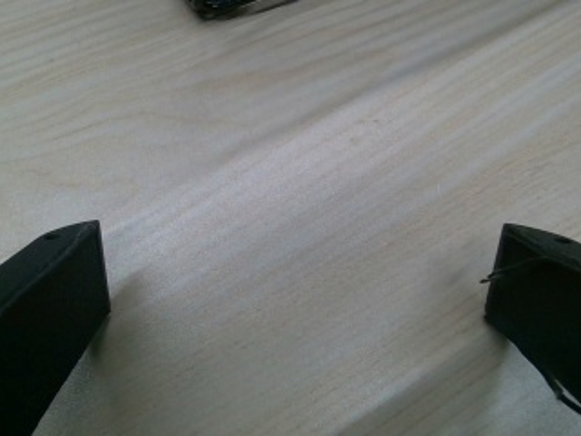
> Camera-to-spot at column 111, row 353 range? No need to be exact.
9 cm
> What's the camera's distance to the spot at column 384, row 229? No need to be exact.
11 cm
> Give me the depth of the spot at column 93, row 71. No need to be exact.
13 cm
> If I'm looking through this camera, how far away is the spot at column 552, row 224? No need to be exact.
11 cm
> What's the distance from my viewpoint to the spot at column 349, row 149? No need to be exact.
12 cm
> How far from the camera would you say the spot at column 162, row 416 is? No need to be exact.
9 cm
> From this vantage point, how far off is the spot at column 536, row 59? No need to be exact.
14 cm
